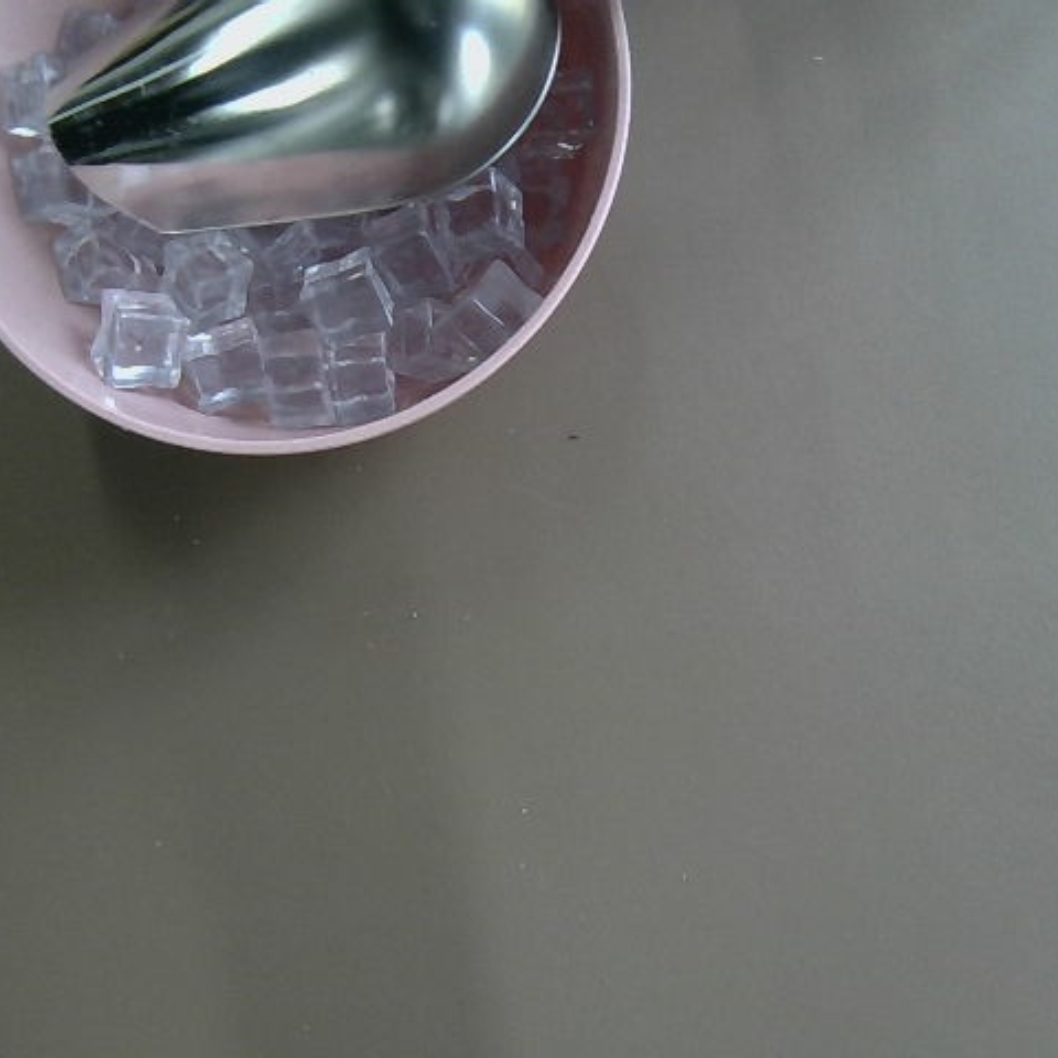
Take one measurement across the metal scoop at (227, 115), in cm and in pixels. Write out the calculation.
True size ≈ 13.8 cm
Edges: (49, 115), (532, 115)
Size in the image = 532 - 49 = 483 px
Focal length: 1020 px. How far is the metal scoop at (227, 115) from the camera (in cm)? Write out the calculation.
Depth = focal length · true size / size in the image = 1020 · 13.8 / 483 = 29.1 cm
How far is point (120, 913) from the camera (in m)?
0.361
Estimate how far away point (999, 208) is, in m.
0.358
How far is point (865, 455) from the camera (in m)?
0.355
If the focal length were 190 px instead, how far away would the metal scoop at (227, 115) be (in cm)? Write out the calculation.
Depth = focal length · true size / size in the image = 190 · 13.8 / 483 = 5.4 cm
